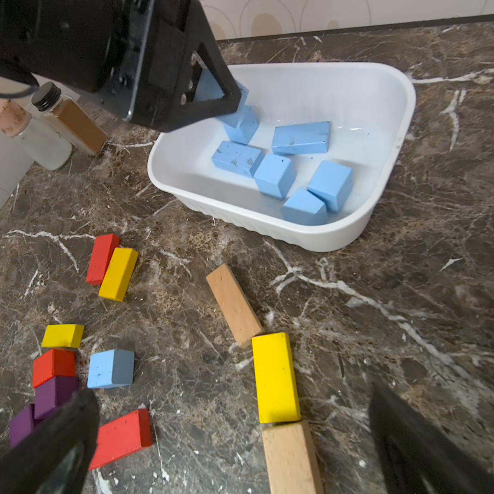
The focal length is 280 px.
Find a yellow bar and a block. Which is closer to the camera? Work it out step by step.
Yellow bar: pixel (115, 285), depth ≈ 32.6 cm
Block: pixel (276, 388), depth ≈ 21.7 cm
Compare the depths: 21.7 < 32.6
Answer: block
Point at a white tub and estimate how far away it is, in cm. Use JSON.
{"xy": [362, 96], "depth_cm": 26.6}
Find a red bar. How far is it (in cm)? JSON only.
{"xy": [125, 434], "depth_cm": 24.9}
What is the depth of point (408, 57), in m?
0.31
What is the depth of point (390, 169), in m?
0.20
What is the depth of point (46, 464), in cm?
7.1
